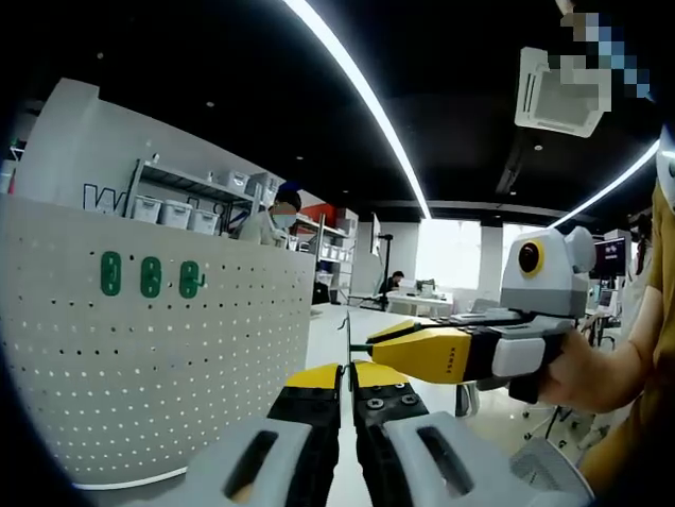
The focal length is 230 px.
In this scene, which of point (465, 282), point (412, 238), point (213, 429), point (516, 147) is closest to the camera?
point (213, 429)

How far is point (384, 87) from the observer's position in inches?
70.34

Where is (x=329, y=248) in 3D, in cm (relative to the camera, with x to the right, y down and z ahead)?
(-14.3, -9.5, 404.2)

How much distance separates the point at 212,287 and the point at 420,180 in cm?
422.8

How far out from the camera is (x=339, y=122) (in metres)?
2.45

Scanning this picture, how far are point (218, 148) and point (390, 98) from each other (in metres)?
2.31

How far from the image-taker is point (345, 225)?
4848mm

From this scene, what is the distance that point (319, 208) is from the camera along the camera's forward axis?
4664 millimetres

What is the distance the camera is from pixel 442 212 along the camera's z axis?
502.4cm

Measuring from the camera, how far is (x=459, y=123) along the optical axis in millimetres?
2104

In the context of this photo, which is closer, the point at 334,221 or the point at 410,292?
the point at 410,292

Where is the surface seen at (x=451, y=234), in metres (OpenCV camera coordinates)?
(2.815, -0.483, 5.041)

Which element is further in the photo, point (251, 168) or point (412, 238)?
point (412, 238)

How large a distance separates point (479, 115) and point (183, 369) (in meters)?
2.99

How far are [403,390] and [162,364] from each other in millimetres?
270

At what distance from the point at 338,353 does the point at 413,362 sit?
840 mm

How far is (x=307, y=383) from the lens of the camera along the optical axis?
0.265ft

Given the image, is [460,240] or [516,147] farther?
[460,240]

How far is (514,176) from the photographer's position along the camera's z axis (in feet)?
9.27

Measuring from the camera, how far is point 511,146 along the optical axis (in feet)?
7.04

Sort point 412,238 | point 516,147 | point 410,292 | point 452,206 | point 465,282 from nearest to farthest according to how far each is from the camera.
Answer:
point 516,147 → point 410,292 → point 452,206 → point 465,282 → point 412,238

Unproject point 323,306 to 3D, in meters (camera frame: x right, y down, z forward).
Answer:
(-0.125, 0.457, 1.902)

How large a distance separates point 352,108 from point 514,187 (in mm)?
3490
